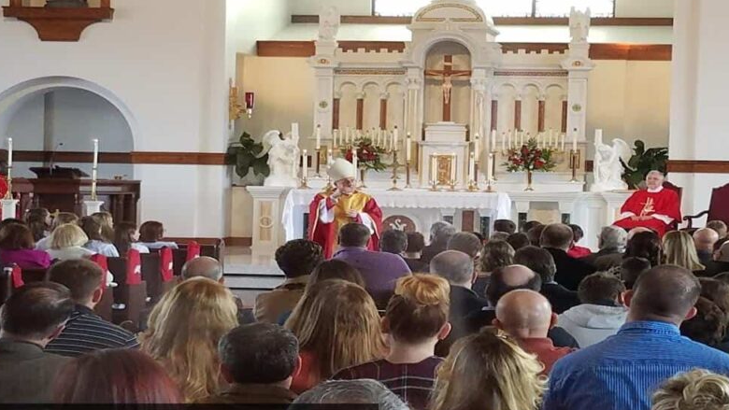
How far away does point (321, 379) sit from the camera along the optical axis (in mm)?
4276

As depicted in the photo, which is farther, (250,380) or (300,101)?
(300,101)

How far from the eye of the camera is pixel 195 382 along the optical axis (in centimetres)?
396

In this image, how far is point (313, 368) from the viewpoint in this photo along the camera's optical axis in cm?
429

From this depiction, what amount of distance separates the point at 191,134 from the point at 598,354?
12979mm

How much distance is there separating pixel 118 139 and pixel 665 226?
922 centimetres

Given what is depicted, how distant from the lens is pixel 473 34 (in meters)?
16.7

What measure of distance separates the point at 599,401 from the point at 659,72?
14146mm

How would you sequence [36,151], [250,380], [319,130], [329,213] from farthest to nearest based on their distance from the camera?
1. [36,151]
2. [319,130]
3. [329,213]
4. [250,380]

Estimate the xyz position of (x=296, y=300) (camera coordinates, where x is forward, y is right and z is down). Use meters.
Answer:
(5.71, -0.33, 0.47)

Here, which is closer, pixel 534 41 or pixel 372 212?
pixel 372 212

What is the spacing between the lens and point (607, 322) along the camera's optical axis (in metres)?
5.38

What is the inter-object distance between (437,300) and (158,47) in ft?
40.3

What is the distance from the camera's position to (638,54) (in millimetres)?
17347

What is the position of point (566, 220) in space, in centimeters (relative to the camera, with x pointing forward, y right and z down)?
(1606, 284, 22)

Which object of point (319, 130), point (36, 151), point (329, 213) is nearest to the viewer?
point (329, 213)

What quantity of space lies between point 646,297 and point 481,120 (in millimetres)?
12769

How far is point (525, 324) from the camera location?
172 inches

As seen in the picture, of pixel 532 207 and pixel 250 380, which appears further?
pixel 532 207

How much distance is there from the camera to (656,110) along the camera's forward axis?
1738cm

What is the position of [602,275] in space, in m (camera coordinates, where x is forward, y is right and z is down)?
(5.43, 1.13, 0.34)

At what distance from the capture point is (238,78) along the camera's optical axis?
17.4 meters

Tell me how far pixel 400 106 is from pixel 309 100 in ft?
5.29
